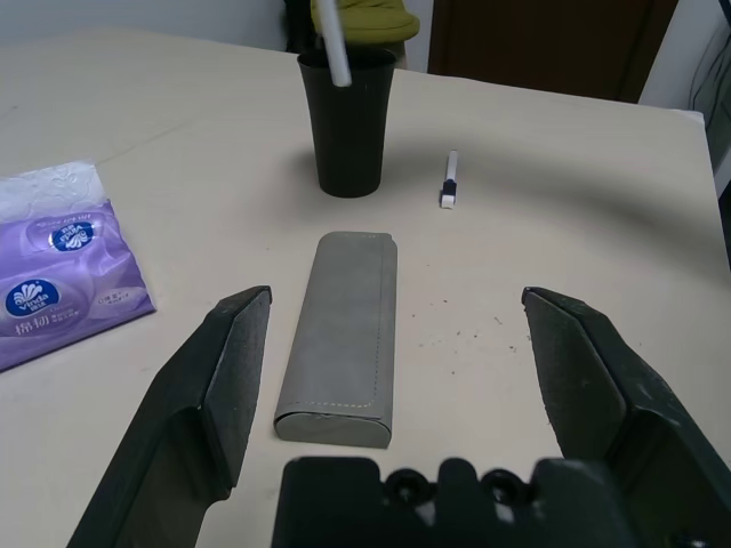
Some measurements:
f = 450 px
**Which one is more in the foreground, point 353,185 or point 619,377?**
point 619,377

**Which one is more in the foreground, point 281,187 or point 528,113?**
point 281,187

**Which one is more in the foreground, point 102,303 or point 557,345?**
point 557,345

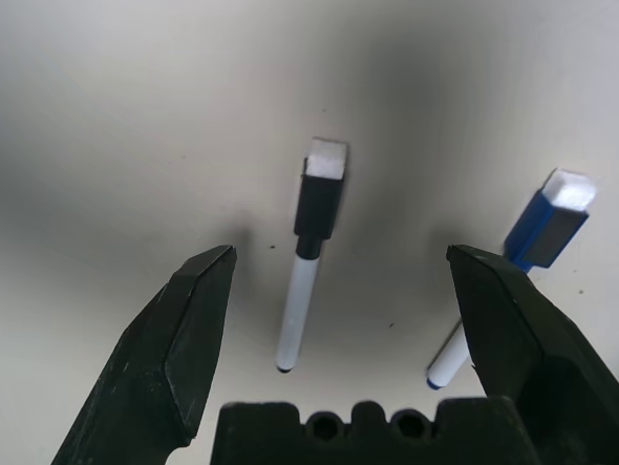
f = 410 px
**Which one is more in the foreground, point 484,319 or point 598,203?**
point 484,319

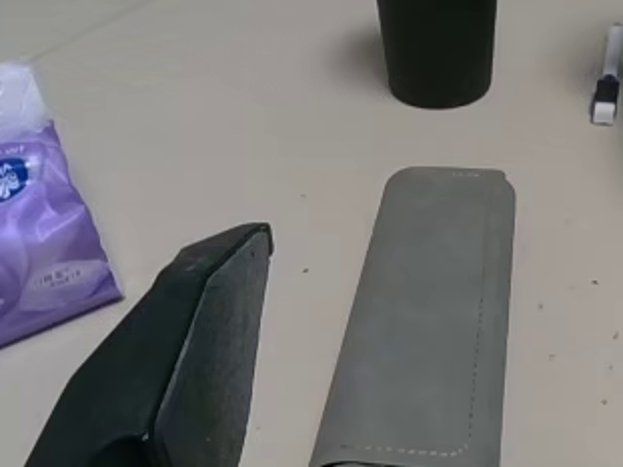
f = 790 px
**Which one is more in the foreground, point 547,35 or point 17,293?**
point 17,293

